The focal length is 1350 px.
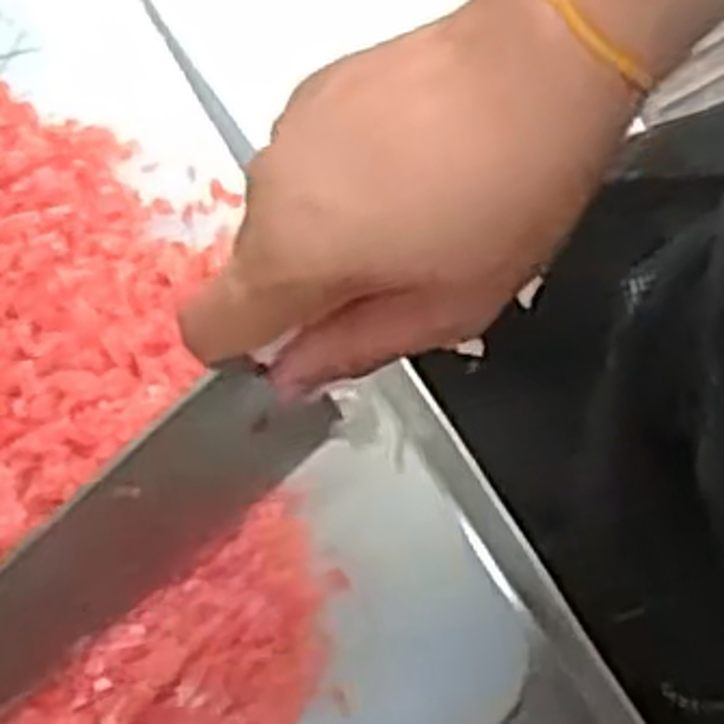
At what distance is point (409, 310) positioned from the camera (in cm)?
38.1

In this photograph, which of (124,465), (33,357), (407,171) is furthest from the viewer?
(33,357)

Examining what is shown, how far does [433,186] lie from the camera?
36.1 cm

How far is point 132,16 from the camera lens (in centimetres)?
58.9

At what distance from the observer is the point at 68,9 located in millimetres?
593

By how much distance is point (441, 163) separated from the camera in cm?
36.0

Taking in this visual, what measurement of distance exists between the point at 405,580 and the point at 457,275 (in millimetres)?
174

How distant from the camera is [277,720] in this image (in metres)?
0.481

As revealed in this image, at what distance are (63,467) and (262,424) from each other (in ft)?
0.315

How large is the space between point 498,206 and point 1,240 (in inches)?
9.69

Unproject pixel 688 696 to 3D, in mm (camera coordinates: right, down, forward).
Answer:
(113, 116, 459)

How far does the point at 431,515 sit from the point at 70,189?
0.198 metres

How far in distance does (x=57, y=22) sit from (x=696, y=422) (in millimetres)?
336

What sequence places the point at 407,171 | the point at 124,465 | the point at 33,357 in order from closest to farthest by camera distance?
the point at 407,171, the point at 124,465, the point at 33,357

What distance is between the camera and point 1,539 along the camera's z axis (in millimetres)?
483

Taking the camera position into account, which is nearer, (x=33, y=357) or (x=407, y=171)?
(x=407, y=171)

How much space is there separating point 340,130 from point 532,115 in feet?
0.169

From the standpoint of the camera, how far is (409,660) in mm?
496

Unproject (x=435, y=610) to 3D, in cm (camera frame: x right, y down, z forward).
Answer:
(2.8, 9.4, 50.4)

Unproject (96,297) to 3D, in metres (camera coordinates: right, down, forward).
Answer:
(-0.104, -0.025, 0.530)

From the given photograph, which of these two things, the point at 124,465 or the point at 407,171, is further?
the point at 124,465

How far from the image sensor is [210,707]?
1.567 feet

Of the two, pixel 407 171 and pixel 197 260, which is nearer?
pixel 407 171
